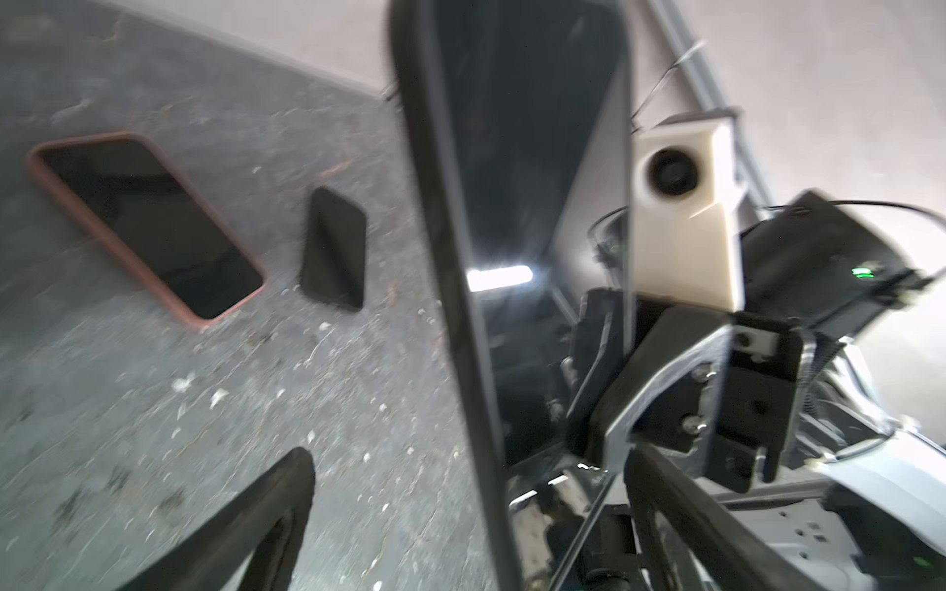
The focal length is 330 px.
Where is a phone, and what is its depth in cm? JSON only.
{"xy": [110, 177], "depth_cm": 25.0}
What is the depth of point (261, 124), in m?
0.393
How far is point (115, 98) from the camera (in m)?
0.279
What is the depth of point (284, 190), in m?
0.382
